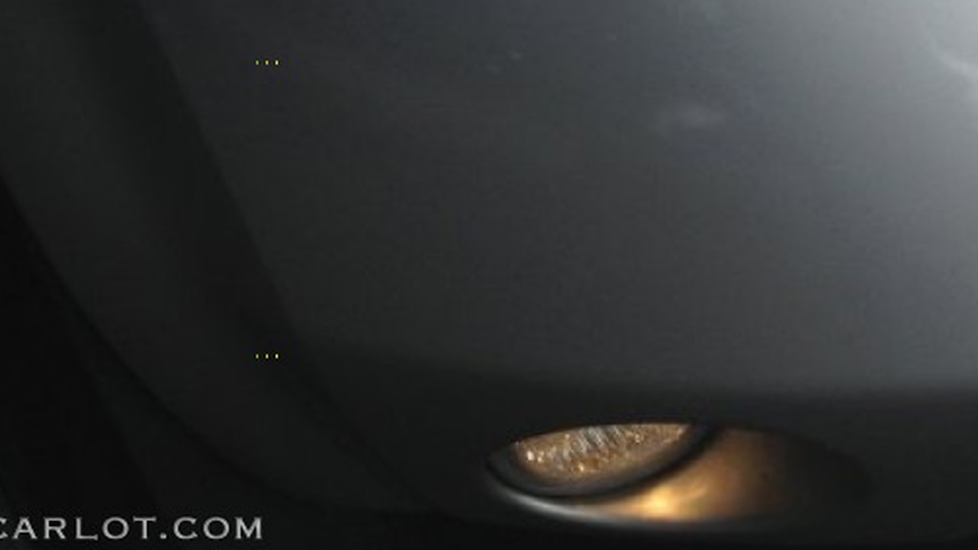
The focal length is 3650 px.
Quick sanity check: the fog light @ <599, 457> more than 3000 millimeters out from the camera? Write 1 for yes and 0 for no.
0
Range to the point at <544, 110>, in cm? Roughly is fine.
approx. 149 centimeters
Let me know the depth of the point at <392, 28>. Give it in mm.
approx. 1493 millimeters
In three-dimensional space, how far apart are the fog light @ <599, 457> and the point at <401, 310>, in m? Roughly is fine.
approx. 0.14 meters
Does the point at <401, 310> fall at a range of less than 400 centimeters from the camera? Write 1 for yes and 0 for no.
1
